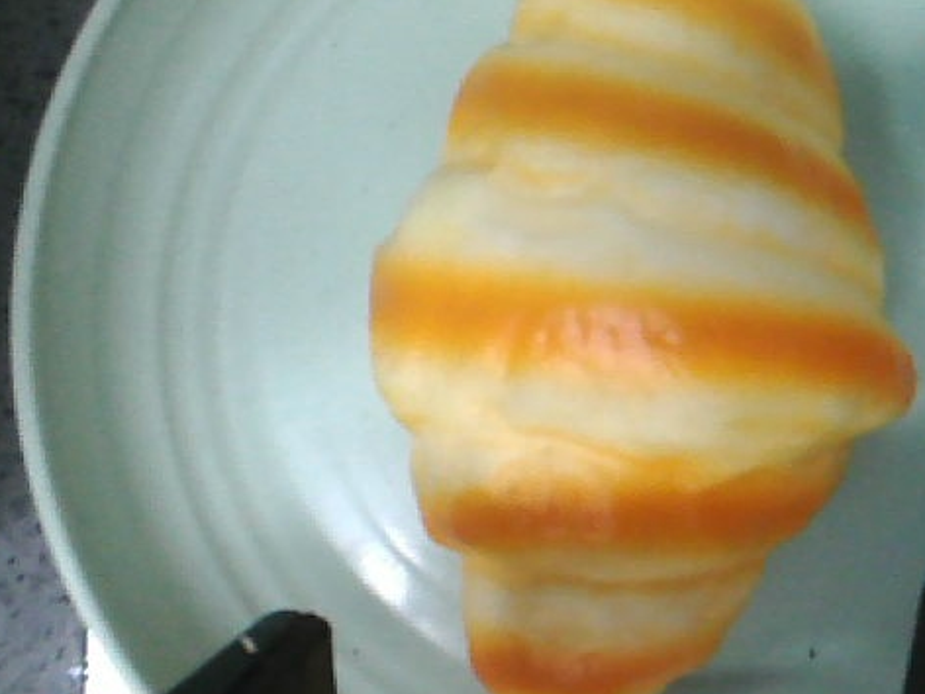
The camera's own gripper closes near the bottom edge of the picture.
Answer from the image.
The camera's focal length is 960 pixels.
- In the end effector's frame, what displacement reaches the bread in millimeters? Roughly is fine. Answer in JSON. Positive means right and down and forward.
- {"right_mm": 2, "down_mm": -34, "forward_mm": 24}
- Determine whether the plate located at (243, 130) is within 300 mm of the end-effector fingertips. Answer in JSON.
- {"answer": true}
